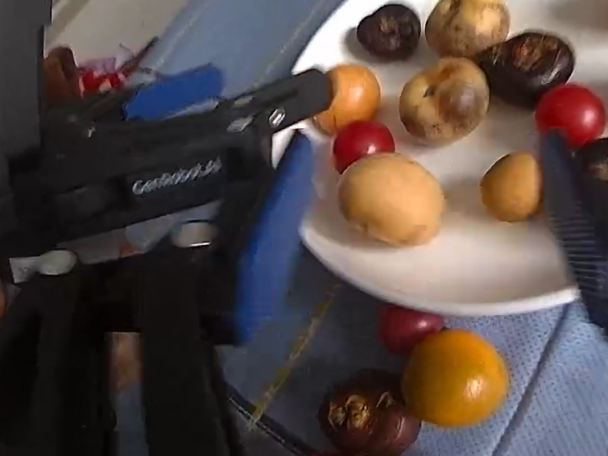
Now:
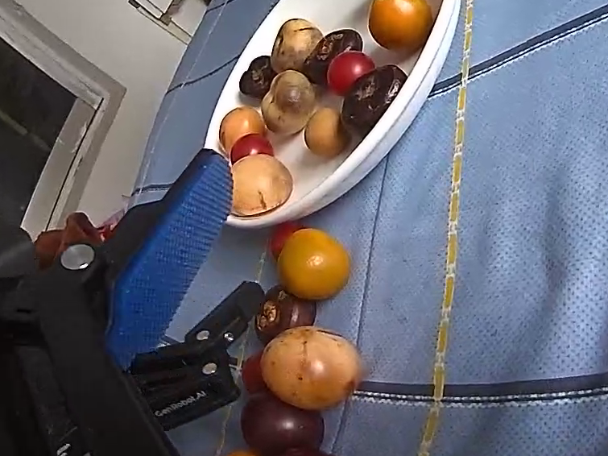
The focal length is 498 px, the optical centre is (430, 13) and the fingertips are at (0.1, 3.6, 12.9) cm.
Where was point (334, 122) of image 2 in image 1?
[538, 184]
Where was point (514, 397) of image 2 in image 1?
out of view
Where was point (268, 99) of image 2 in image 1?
[419, 87]
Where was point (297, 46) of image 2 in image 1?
[480, 27]
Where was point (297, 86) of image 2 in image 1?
[473, 90]
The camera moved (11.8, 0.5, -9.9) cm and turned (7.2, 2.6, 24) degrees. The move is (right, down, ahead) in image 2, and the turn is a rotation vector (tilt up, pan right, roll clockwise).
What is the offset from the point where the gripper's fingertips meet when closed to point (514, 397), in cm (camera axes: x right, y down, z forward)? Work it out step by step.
Same point in image 1: out of view, so can't triangulate
Depth by eye: about 13.6 cm
Right of the camera: about 3.0 cm
Down from the camera: about 13.6 cm
From the fingertips = (right, down, depth) - fingertips = (3.0, 13.6, 13.6) - (0.1, 3.6, 12.9) = (2.9, 10.0, 0.7) cm
If I closed now, would that point be between the fingertips? no
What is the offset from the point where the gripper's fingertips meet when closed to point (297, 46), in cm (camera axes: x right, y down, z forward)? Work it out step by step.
Same point in image 1: (480, 27)
Lens distortion: small
Without the rotation = (480, 27) rotated by (-7.2, -2.6, -24) degrees = (473, 71)
Disparity in x = 473 - 297 = 176 px
Pixels from centre = 473 - 430 = 43 px
Depth = (focal length * move right - pixels from centre * move ahead) / disparity = (498 * 11.8 - 43 * (-9.9)) / 176 = (5876.4 - (-425.7)) / 176 = 6302.1 / 176 = 35.8 cm
Right of the camera: about -9.8 cm
Down from the camera: about 2.4 cm
From the fingertips = (right, down, depth) - fingertips = (-9.8, 2.4, 35.8) - (0.1, 3.6, 12.9) = (-9.9, -1.2, 22.9) cm
If I closed now, would that point be between the fingertips? no
